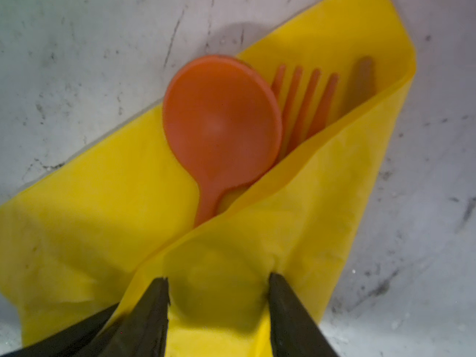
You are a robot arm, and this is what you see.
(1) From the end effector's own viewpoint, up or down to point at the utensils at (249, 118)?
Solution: up
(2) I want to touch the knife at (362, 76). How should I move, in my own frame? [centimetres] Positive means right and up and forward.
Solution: (4.8, 7.2, 1.8)
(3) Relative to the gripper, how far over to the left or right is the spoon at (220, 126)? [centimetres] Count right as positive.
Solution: 0.3
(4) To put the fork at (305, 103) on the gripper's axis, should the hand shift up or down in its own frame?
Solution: up
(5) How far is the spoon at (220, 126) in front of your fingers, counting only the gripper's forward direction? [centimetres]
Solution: 1.3
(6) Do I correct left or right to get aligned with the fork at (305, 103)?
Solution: right
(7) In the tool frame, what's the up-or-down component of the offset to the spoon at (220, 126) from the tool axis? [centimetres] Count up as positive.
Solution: 5.7
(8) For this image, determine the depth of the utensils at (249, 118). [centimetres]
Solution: 7.6
